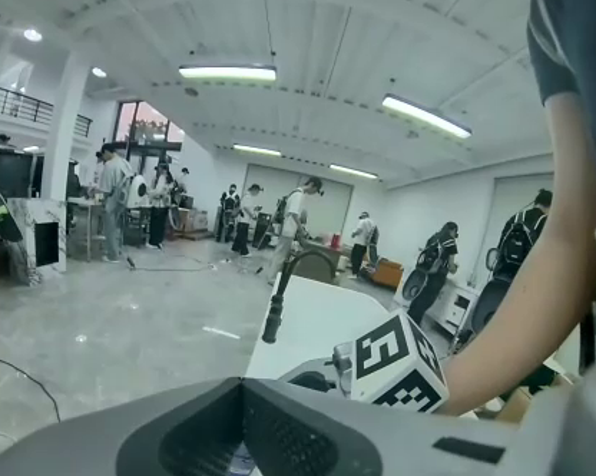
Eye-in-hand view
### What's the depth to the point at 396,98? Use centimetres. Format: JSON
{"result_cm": 243}

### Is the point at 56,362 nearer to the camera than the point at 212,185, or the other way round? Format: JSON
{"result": "point at 56,362"}

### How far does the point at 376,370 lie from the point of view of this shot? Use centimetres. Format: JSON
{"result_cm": 16}

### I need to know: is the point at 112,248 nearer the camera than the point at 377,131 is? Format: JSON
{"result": true}

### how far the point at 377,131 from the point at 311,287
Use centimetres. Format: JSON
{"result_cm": 369}

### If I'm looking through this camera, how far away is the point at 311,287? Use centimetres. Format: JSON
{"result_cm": 148}

